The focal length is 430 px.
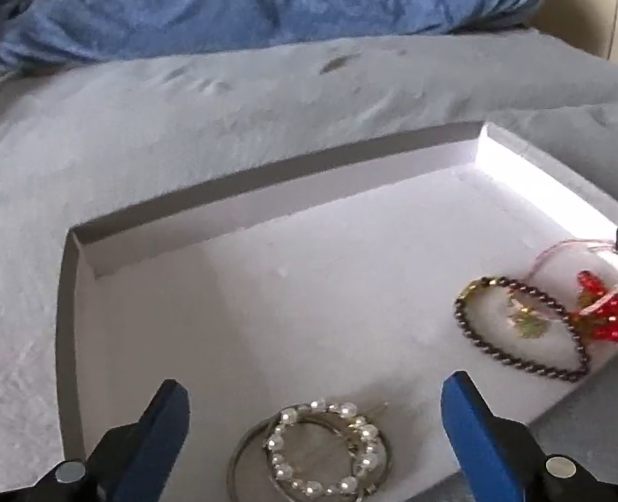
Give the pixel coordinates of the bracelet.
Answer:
(519, 330)

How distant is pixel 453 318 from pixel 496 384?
4.1 cm

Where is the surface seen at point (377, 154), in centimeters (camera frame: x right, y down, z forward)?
(4.4, -6.3, 27.2)

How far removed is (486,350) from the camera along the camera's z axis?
0.18 meters

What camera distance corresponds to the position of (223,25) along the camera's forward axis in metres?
0.75

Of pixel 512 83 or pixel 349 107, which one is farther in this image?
pixel 512 83

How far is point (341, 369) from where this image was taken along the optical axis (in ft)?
0.58

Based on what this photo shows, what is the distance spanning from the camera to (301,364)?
0.595 ft

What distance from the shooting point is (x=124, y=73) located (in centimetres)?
62.5

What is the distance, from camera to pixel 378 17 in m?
0.79

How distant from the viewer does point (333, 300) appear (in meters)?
0.21

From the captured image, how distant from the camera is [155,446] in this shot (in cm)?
8.6

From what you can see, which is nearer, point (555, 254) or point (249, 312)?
point (249, 312)

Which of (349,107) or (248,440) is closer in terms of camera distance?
(248,440)

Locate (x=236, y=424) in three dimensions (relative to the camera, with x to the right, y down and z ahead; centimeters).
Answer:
(-2.9, 6.8, 15.9)

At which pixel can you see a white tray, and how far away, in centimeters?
(247, 260), 23.5 centimeters

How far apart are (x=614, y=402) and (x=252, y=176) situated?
0.22m

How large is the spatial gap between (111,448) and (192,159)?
29.8 cm

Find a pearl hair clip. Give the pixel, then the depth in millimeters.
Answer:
(317, 455), 146 millimeters

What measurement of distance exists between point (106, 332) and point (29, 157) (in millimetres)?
315
